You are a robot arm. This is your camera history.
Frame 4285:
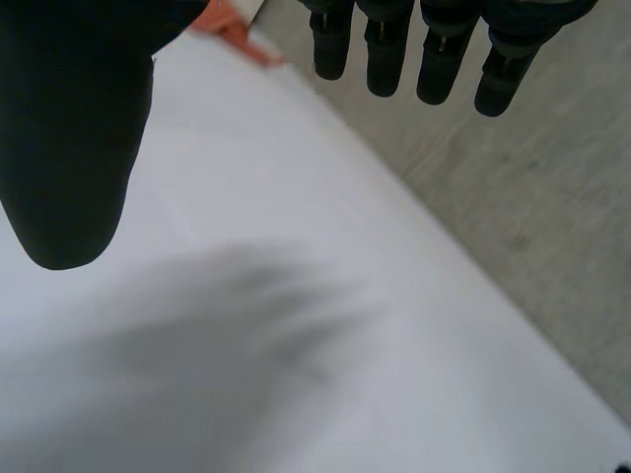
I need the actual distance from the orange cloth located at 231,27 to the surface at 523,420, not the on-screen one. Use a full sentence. Measured point to point, the orange cloth located at 231,27 and the surface at 523,420 are 63.9 cm apart.
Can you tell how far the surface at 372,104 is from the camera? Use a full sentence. The z-distance from the camera to the surface at 372,104 is 75.7 cm.
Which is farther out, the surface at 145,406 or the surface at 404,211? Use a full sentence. Between the surface at 145,406 and the surface at 404,211, the greater distance from the camera belongs to the surface at 404,211.
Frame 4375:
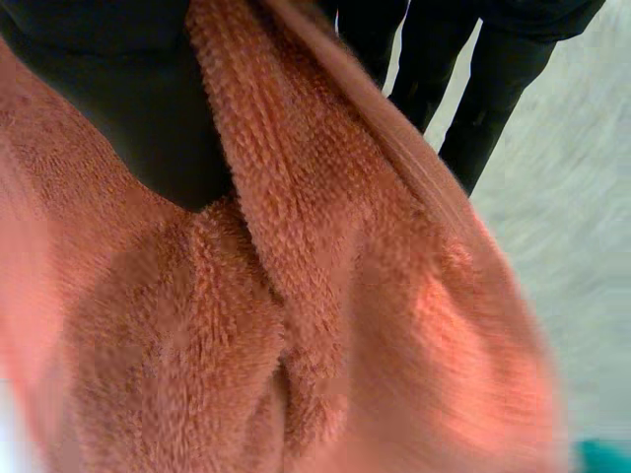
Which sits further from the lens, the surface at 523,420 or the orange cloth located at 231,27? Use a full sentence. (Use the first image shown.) In terms of distance to the camera, between the orange cloth located at 231,27 and the surface at 523,420 the larger belongs to the orange cloth located at 231,27.
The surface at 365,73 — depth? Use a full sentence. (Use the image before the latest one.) The distance from the camera to the surface at 365,73 is 76.8 cm.
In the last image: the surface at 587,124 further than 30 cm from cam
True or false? true
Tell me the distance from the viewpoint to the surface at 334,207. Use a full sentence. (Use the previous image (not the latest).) Measured from the camera, the surface at 334,207 is 40.3 cm away.
